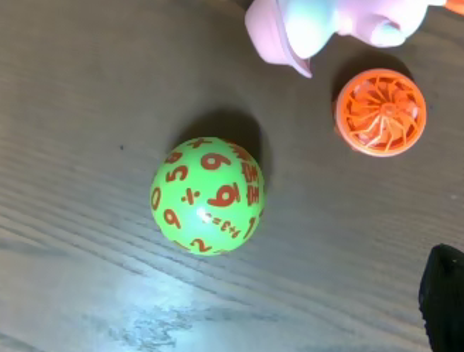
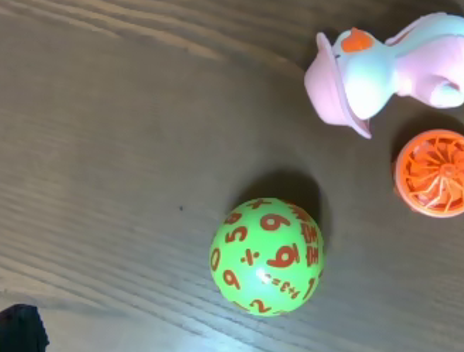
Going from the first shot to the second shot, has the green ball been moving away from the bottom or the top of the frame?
The top
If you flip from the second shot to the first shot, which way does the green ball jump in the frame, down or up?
Up
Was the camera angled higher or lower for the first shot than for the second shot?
Lower
